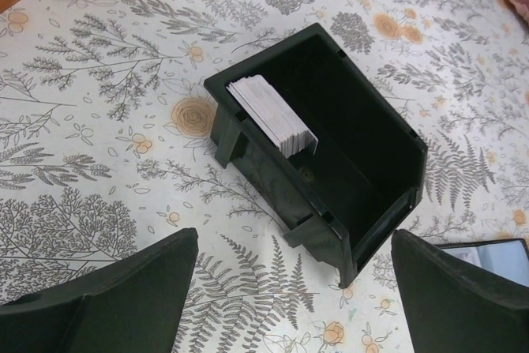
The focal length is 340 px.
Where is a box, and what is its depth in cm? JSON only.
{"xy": [341, 193], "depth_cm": 32.6}
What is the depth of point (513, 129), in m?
0.464
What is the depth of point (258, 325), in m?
0.262
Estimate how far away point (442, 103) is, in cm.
42.8
